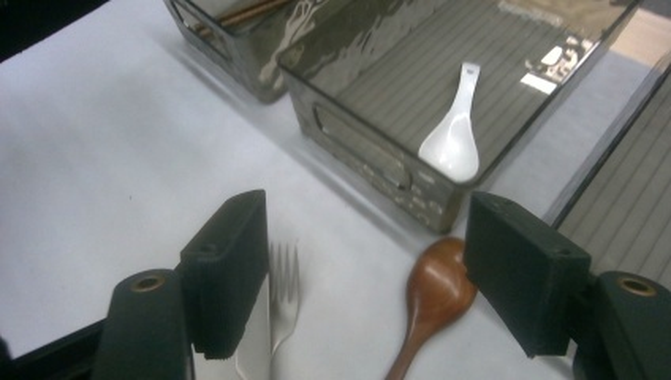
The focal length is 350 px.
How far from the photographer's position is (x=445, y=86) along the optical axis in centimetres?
29.8

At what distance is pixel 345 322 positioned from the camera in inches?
8.73

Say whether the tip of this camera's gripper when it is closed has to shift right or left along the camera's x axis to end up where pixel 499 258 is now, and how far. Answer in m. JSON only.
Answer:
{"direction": "right", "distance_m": 0.031}

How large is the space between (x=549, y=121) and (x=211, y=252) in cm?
29.1

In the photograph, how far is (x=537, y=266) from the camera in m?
0.071

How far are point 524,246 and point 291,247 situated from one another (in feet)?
0.627

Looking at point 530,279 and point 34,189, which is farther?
point 34,189

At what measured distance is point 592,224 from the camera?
231mm

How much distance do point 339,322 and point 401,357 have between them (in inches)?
1.69

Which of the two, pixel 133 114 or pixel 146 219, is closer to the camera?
pixel 146 219

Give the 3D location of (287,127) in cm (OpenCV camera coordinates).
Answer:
(-4.2, -5.5, 29.9)

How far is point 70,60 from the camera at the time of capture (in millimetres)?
371

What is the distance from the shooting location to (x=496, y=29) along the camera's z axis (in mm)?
323

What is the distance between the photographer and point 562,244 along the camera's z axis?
7.1 cm

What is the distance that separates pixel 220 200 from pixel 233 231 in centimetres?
20.8

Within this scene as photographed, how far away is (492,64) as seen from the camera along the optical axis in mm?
304

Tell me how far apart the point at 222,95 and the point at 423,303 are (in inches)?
9.95

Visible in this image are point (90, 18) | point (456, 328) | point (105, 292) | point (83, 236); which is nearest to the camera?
point (456, 328)

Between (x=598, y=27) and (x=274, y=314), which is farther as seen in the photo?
(x=598, y=27)

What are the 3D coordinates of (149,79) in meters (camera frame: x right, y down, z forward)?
(-0.187, -0.111, 0.345)

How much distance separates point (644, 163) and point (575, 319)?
0.841 ft

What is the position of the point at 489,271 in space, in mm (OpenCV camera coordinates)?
(39, 21, 88)

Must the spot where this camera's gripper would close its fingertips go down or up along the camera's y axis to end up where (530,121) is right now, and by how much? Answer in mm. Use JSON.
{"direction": "up", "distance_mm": 45}

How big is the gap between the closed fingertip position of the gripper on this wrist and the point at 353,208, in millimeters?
146

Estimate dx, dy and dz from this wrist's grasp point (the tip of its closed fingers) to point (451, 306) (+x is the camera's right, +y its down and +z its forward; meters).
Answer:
(0.062, 0.064, 0.095)

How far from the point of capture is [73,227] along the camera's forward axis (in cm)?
27.7

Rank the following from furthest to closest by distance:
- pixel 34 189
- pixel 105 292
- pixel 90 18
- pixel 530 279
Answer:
1. pixel 90 18
2. pixel 34 189
3. pixel 105 292
4. pixel 530 279
